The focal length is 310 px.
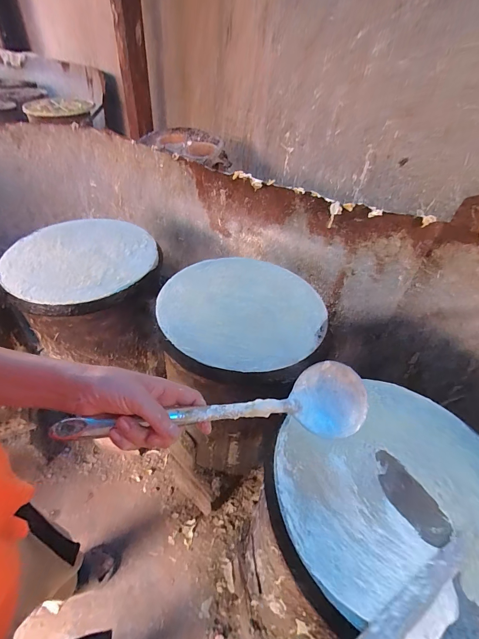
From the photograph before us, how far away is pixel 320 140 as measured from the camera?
43.63 inches

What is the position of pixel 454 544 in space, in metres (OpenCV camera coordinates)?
(0.273, 0.285, 0.398)

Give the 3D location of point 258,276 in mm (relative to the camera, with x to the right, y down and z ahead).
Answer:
(47, -106, 774)

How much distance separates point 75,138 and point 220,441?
117.8 cm

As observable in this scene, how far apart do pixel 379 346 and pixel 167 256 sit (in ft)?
2.81

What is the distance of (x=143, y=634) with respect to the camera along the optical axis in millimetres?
920

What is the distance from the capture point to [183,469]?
1.00 metres

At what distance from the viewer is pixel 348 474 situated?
45.9 cm

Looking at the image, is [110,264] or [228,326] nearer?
[228,326]

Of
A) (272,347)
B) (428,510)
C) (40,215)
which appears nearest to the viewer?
(428,510)

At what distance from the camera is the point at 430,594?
355mm

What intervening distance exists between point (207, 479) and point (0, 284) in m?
0.72

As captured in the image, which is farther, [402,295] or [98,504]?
[98,504]

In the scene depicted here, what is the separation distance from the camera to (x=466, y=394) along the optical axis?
2.994ft

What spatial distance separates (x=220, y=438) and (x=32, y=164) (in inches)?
49.78

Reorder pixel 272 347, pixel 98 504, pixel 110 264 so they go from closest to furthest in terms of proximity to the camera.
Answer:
pixel 272 347 < pixel 110 264 < pixel 98 504

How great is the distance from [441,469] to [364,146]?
36.61 inches

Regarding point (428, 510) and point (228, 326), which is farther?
point (228, 326)

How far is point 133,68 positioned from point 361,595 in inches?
85.22

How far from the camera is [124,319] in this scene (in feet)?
2.69

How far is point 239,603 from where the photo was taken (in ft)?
3.17

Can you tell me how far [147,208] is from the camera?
1199 millimetres

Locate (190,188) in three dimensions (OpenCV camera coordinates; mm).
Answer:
(-158, -418, 1000)
